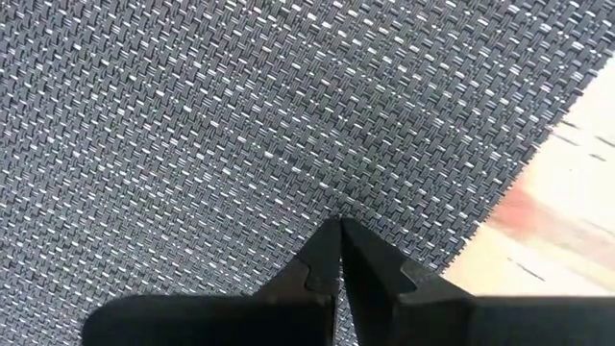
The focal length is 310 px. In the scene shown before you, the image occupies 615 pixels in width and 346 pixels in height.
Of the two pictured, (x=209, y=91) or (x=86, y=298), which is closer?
(x=209, y=91)

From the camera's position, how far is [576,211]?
10.1cm

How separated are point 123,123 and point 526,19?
135 millimetres

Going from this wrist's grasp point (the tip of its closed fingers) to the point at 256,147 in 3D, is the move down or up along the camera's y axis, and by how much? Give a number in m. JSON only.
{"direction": "up", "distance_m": 0.028}

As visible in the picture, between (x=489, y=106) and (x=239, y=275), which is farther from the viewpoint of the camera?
(x=239, y=275)

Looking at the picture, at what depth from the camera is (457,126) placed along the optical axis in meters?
0.10

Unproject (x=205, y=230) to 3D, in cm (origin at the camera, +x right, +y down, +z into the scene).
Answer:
(-3.8, 2.1, 11.6)

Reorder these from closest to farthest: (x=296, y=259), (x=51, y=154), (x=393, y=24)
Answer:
1. (x=296, y=259)
2. (x=393, y=24)
3. (x=51, y=154)

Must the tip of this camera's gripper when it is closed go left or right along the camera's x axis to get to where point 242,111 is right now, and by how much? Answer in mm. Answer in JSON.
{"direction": "left", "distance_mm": 33}

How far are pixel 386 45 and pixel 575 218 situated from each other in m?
0.08

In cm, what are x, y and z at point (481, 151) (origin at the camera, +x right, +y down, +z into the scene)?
(5.6, -0.8, 10.0)

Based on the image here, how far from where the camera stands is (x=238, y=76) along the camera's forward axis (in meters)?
0.10

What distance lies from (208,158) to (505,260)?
11.1 cm

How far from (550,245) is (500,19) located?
76mm

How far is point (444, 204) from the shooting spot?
104 millimetres

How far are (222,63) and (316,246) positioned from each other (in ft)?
0.22

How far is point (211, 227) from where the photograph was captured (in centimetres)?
11.6

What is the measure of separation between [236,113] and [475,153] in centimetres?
8.0

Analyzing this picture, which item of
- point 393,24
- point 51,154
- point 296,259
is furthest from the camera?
point 51,154

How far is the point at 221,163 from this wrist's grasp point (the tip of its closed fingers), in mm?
47

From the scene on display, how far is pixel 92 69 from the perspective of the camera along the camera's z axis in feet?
0.35

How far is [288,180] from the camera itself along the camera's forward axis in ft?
0.36

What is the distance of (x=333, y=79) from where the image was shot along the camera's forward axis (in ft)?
0.33

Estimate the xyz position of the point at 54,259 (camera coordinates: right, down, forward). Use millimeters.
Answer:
(-103, 34, 125)

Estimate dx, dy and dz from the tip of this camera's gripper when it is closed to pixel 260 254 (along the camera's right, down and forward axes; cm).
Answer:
(-2.8, 1.1, 0.6)

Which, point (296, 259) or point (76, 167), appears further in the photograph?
point (76, 167)

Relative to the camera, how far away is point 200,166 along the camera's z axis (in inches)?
4.38
